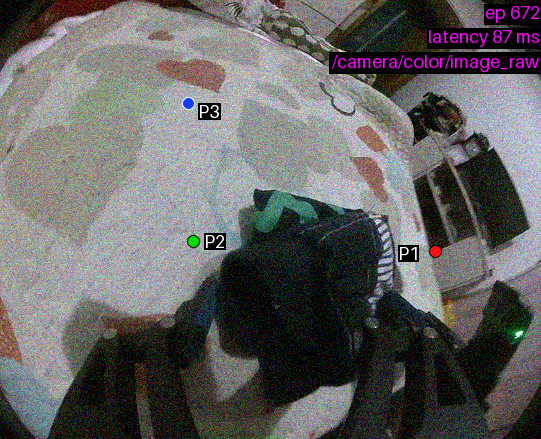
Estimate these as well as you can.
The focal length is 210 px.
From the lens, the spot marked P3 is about 161 mm away.
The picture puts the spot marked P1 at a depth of 1101 mm.
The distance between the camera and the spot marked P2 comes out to 122 mm.
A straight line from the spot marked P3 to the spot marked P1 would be 1582 mm long.
